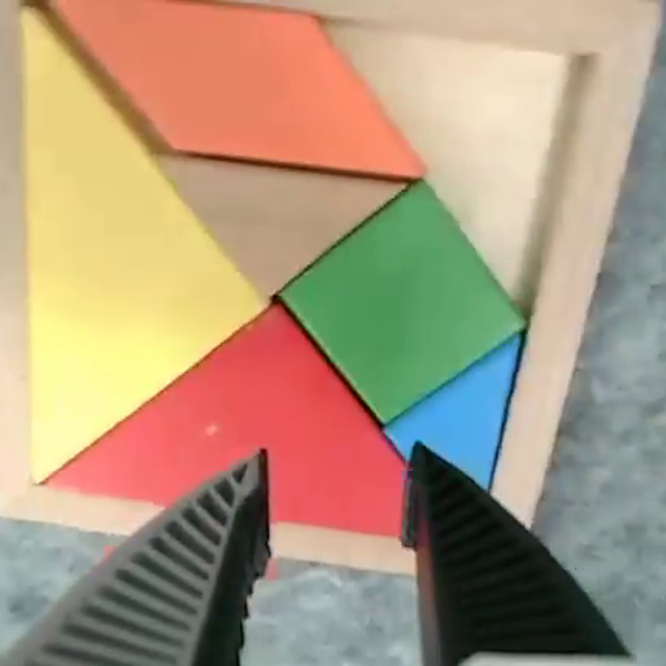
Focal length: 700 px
How wide is the green square, so I know how far to open the claw? Measure in cm. Answer: 3.5 centimetres
